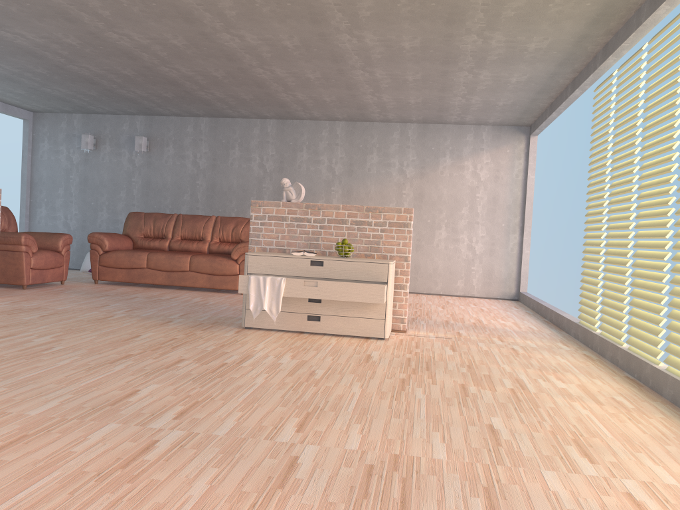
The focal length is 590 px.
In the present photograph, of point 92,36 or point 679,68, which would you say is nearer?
point 679,68

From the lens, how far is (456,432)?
96.9 inches

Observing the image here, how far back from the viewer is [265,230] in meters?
5.14

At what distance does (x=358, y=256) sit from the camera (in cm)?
502

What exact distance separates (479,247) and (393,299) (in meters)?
3.82

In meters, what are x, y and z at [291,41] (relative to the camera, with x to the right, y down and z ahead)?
(-0.42, -1.88, 5.18)

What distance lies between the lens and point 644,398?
322 cm

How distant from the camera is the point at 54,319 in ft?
15.4

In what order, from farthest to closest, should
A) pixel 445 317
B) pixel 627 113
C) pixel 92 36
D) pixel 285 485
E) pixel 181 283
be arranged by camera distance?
pixel 181 283
pixel 445 317
pixel 92 36
pixel 627 113
pixel 285 485

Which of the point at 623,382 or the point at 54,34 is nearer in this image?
the point at 623,382

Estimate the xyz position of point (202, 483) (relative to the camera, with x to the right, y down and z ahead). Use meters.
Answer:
(-0.43, 0.71, 1.84)

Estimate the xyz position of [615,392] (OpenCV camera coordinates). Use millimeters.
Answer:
(1545, 773, 3305)

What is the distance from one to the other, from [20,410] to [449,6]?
12.0 feet

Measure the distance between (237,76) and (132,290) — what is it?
2780mm

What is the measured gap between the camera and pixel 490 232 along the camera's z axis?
842 centimetres

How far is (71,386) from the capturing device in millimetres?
2815

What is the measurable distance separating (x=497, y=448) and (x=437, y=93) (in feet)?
16.9

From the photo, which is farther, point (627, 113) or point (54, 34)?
point (54, 34)

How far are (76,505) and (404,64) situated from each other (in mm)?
4935

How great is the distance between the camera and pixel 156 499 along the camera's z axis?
1.72 metres

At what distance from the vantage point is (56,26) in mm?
5124

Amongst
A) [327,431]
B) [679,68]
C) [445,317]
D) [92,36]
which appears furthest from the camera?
[445,317]

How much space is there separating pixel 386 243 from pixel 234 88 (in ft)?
10.7
